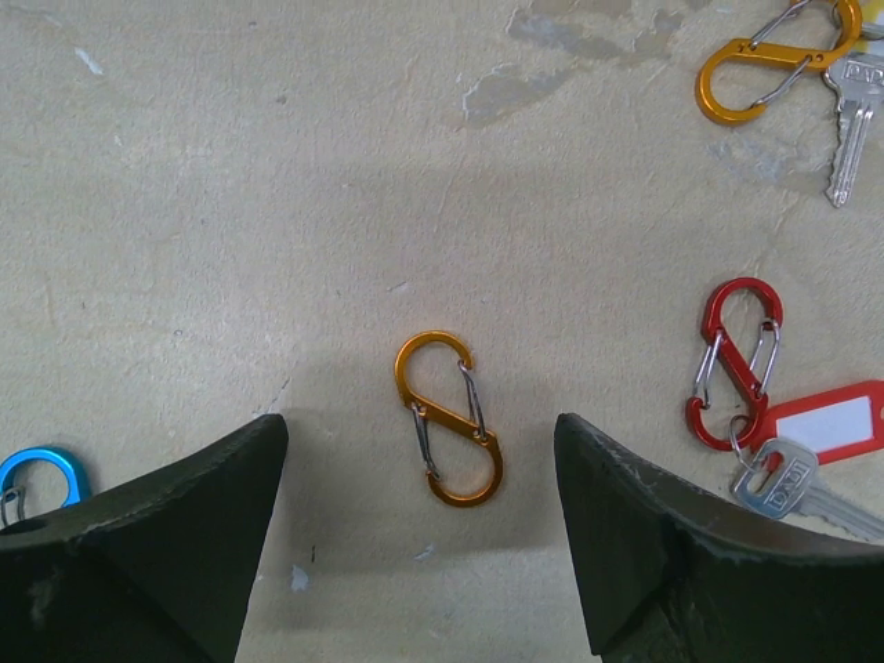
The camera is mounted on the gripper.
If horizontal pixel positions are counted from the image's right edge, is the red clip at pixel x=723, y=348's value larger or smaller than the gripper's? Smaller
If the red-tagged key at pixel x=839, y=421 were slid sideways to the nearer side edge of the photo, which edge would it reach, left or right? Right
